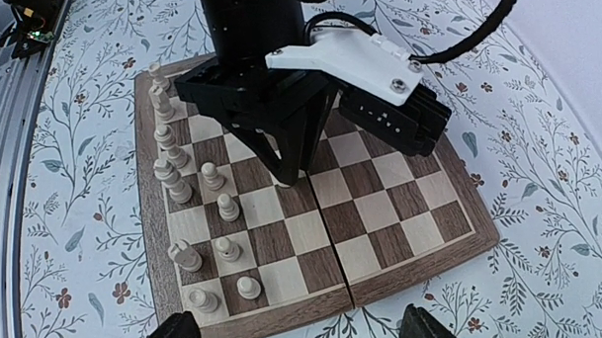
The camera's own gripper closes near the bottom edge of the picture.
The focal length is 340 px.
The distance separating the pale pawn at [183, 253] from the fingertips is 6 inches.
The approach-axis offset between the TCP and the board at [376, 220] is 6 inches.
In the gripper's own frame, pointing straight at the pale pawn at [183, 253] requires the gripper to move down.
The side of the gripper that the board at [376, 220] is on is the right.
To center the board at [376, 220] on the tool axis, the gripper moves 3 inches to the right and 3 inches down.
